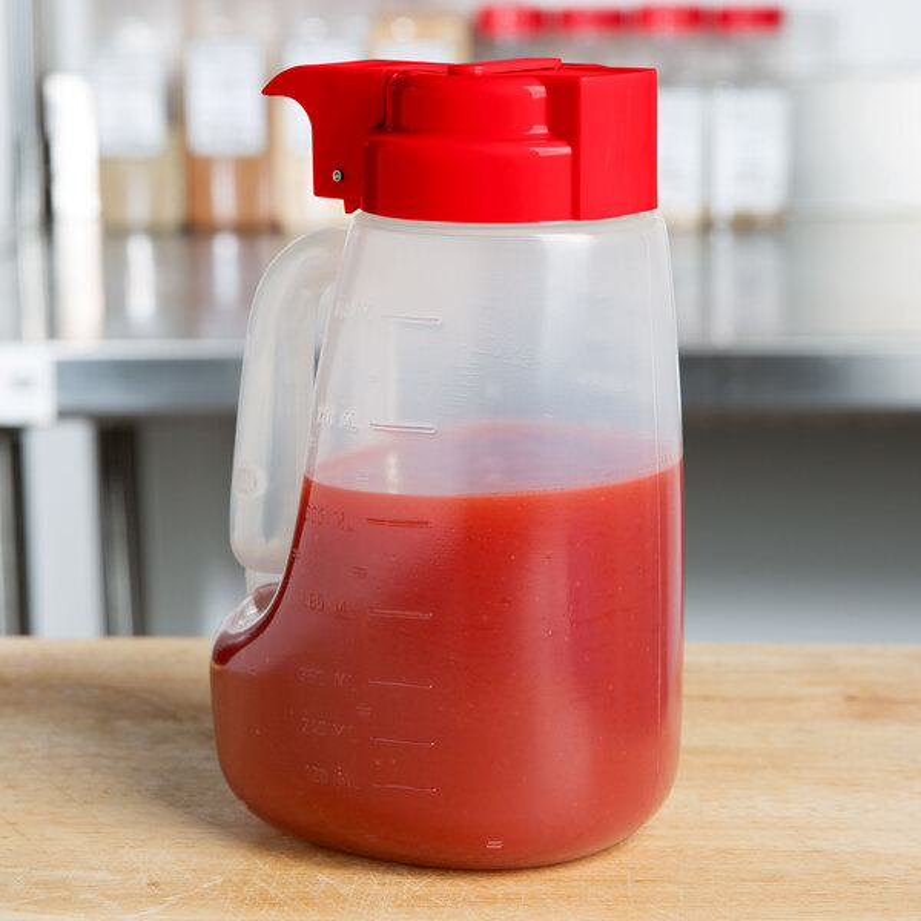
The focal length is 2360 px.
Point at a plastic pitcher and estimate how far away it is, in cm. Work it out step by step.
Position in the image: (464, 478)
Endpoints: (439, 864), (488, 66)
Span in the image = sqrt((488 - 439)^2 + (864 - 66)^2) = 800 px
Real span: about 20.8 cm
Distance = focal length * real span / span in the image = 2360 * 20.8 / 800 = 61.4 cm
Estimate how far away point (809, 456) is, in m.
1.994
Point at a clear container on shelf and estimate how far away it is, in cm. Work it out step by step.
Position in the image: (749, 120)
Endpoints: (748, 6), (749, 226)
Span in the image = sqrt((749 - 748)^2 + (226 - 6)^2) = 220 px
Real span: about 17.9 cm
Distance = focal length * real span / span in the image = 2360 * 17.9 / 220 = 192.0 cm
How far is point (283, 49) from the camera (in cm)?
201.5
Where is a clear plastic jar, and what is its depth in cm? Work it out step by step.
Position in the image: (677, 108)
Endpoints: (670, 6), (688, 227)
Span in the image = sqrt((688 - 670)^2 + (227 - 6)^2) = 222 px
Real span: about 18.0 cm
Distance = focal length * real span / span in the image = 2360 * 18.0 / 222 = 191.4 cm
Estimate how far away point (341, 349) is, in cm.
61.7
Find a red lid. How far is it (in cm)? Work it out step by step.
Position in the image: (479, 138)
Endpoints: (267, 92), (654, 148)
Span in the image = sqrt((654 - 267)^2 + (148 - 92)^2) = 391 px
Real span: about 9.9 cm
Distance = focal length * real span / span in the image = 2360 * 9.9 / 391 = 59.8 cm
